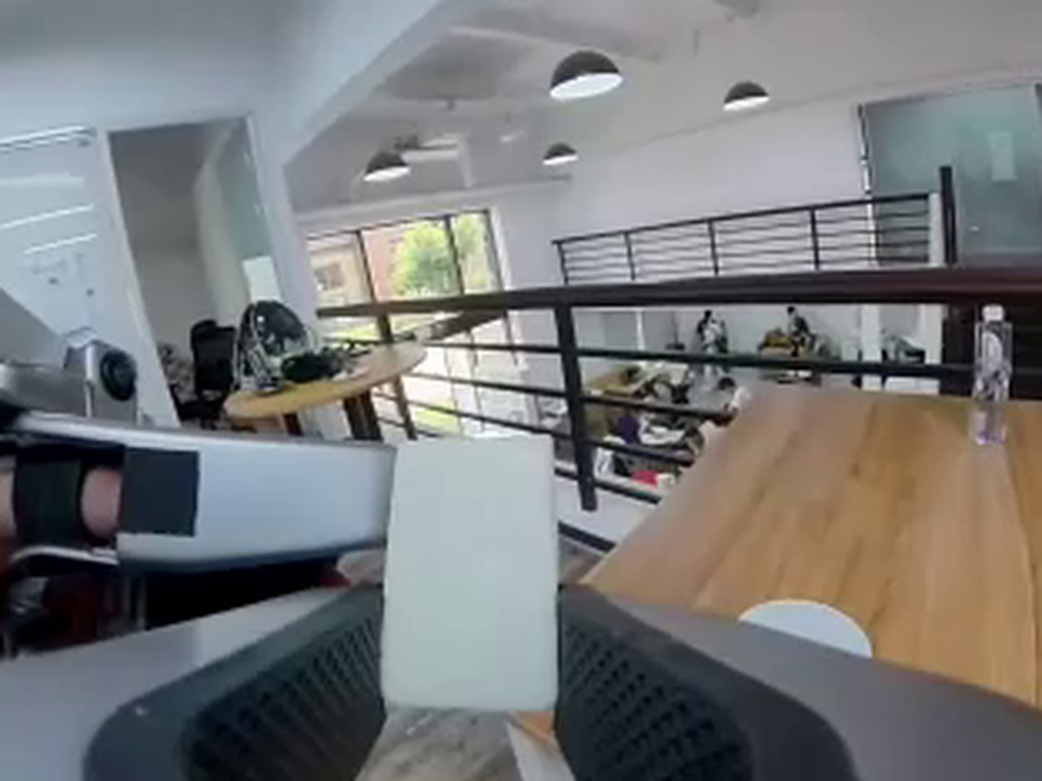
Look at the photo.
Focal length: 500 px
Q1. I'd like to know the width of the food.
A1. around 3.8 centimeters

Q2. Along the viewing direction, how far away is the food?
A2. around 10.5 centimeters

